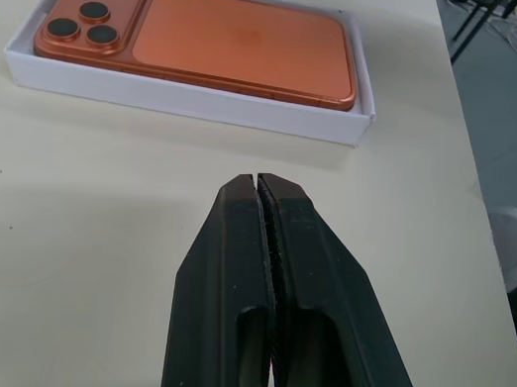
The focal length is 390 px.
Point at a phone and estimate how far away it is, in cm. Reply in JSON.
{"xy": [118, 22], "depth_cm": 19.3}
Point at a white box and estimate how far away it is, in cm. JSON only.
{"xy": [33, 71], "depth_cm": 18.4}
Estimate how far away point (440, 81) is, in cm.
24.7
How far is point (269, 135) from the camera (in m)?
0.198
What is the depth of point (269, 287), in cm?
6.0
